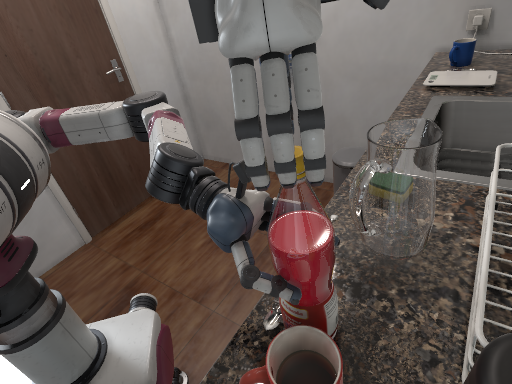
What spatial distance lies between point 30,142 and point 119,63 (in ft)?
6.047

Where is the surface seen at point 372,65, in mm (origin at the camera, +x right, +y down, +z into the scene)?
(659, -715, 1732)

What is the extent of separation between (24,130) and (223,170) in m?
2.194

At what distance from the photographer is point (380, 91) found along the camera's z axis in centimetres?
178.4

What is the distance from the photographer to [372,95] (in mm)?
1822

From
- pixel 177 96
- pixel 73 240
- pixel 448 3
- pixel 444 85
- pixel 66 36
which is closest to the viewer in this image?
pixel 444 85

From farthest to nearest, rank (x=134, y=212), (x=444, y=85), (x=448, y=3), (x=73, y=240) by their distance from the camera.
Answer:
(x=134, y=212) > (x=73, y=240) > (x=448, y=3) > (x=444, y=85)

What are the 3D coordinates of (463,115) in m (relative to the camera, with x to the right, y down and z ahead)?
(0.694, -0.256, 1.025)

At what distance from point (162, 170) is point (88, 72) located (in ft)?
6.671

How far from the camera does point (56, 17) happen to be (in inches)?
71.83

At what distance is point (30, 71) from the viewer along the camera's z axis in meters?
1.773

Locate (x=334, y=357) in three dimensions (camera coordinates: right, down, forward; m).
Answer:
(0.086, 0.182, 0.337)

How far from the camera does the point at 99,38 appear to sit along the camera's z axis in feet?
6.710

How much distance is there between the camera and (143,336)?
0.887m

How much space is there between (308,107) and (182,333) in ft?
5.070

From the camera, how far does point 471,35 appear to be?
4.670ft

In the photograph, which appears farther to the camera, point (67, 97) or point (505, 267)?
point (67, 97)

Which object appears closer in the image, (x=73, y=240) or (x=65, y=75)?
(x=65, y=75)

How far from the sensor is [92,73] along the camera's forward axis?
80.81 inches

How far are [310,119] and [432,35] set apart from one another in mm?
1695

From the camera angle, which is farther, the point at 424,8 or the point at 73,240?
the point at 73,240

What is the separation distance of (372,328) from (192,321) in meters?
1.302

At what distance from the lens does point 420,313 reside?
1.439 feet
